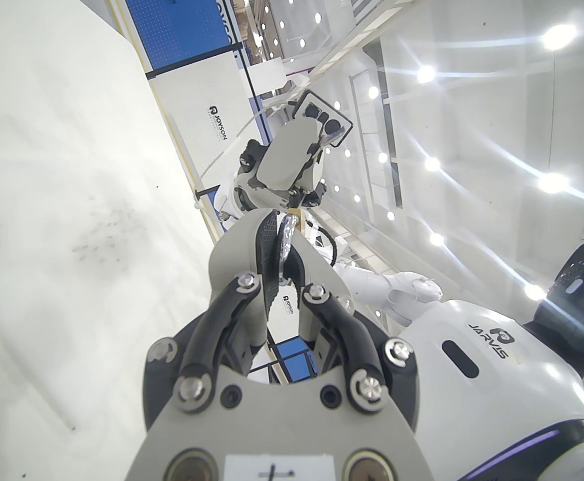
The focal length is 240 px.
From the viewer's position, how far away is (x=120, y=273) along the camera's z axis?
257 mm

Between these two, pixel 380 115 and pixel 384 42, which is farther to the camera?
pixel 380 115

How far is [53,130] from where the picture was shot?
0.698 feet

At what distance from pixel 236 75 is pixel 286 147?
307.4 centimetres

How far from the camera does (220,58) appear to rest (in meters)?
2.48

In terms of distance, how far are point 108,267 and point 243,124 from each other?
2966 mm

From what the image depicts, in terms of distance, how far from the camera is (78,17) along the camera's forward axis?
0.964 ft

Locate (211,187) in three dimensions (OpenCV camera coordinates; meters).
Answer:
(-1.088, -0.719, 3.152)

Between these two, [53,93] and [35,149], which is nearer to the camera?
[35,149]

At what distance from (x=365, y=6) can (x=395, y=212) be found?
3.79 metres

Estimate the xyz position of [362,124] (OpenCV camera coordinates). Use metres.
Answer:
(1.509, -2.482, 4.966)

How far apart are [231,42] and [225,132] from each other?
949mm

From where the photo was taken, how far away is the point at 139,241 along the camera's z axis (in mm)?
313

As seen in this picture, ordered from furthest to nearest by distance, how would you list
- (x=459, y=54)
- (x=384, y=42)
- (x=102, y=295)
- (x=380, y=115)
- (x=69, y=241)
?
(x=380, y=115)
(x=384, y=42)
(x=459, y=54)
(x=102, y=295)
(x=69, y=241)

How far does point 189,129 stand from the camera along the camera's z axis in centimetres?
272.1

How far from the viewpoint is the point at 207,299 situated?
1.688ft

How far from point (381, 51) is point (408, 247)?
3.91 metres

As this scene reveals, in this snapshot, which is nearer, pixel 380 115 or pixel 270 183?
pixel 270 183

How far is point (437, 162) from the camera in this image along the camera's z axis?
3883mm

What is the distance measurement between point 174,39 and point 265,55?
409.6cm

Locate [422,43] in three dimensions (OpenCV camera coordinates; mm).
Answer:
(1917, -2883, 3239)

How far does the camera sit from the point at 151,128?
478 millimetres

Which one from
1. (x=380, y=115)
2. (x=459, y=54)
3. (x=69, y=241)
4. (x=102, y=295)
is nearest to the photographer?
(x=69, y=241)
